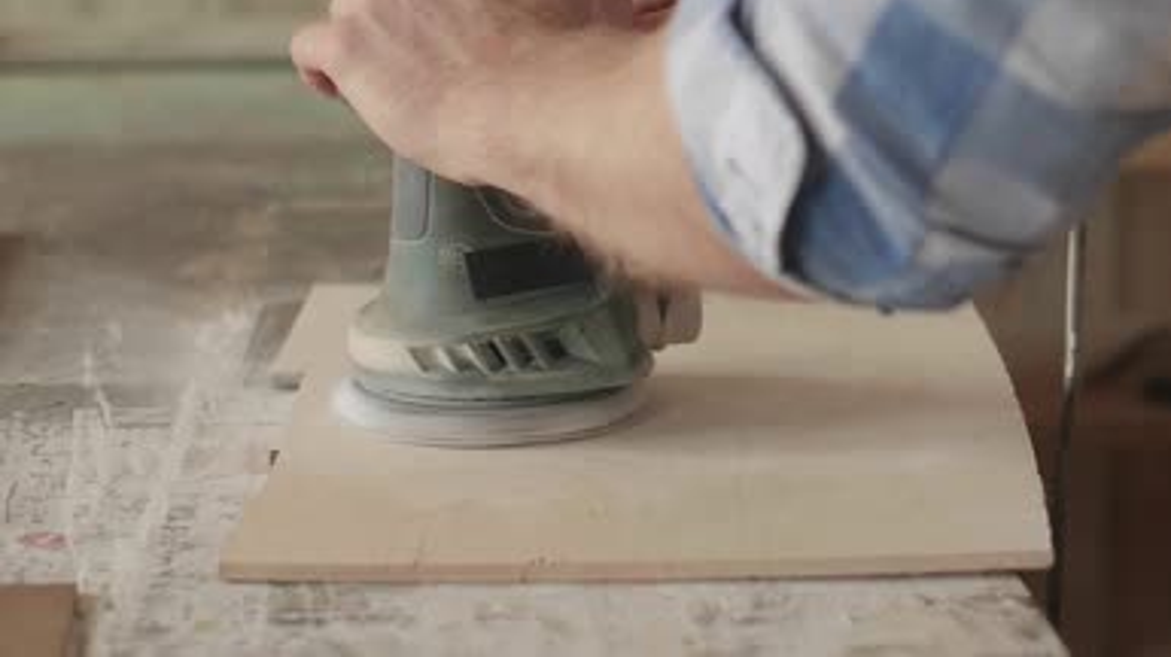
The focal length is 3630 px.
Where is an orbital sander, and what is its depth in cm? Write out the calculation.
Pixel: (497, 326)
Opposite edges: (363, 308), (694, 339)
Size in the image = sqrt((694 - 363)^2 + (339 - 308)^2) = 332 px
Physical size: about 13.9 cm
Depth = focal length * physical size / size in the image = 3630 * 13.9 / 332 = 152.0 cm
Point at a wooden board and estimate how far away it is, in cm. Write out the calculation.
Pixel: (679, 469)
Opposite edges: (247, 506), (1026, 439)
Size in the image = sqrt((1026 - 247)^2 + (506 - 439)^2) = 782 px
Physical size: about 31.2 cm
Depth = focal length * physical size / size in the image = 3630 * 31.2 / 782 = 144.8 cm
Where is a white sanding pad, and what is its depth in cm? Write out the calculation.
Pixel: (482, 418)
Opposite edges: (336, 412), (634, 412)
Size in the image = 634 - 336 = 298 px
Physical size: about 12.3 cm
Depth = focal length * physical size / size in the image = 3630 * 12.3 / 298 = 149.8 cm
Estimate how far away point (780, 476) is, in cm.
146.4
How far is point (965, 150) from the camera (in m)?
1.148
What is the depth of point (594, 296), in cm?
153.8
